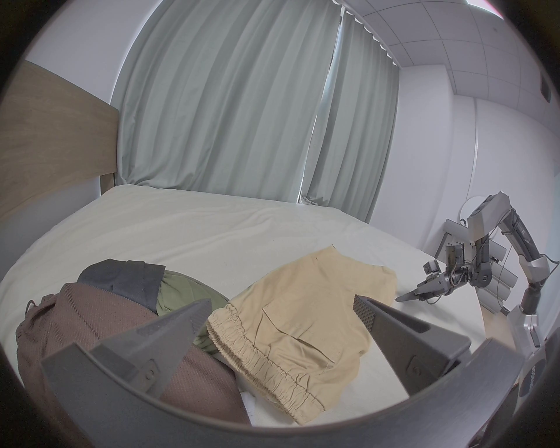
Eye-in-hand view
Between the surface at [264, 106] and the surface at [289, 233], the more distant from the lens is the surface at [264, 106].
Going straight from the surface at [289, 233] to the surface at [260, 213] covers 23.9 centimeters.
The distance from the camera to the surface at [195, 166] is 88.6 centimeters.
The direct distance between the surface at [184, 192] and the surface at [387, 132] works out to 243.8 centimeters.
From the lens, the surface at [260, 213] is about 78.6 centimeters away.
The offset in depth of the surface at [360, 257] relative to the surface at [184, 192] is -32.9 centimeters.
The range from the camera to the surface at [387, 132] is 159.6 centimeters.
